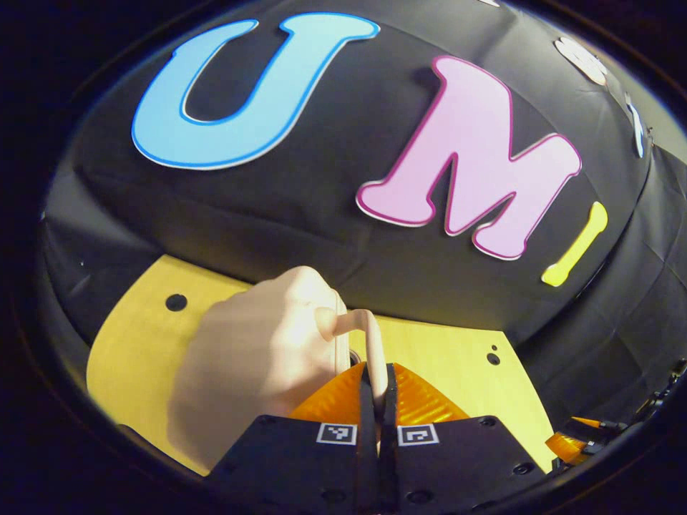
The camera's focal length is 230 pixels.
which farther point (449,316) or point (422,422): point (449,316)
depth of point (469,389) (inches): 17.6
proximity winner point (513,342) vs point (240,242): point (240,242)
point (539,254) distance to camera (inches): 15.8
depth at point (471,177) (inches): 11.6
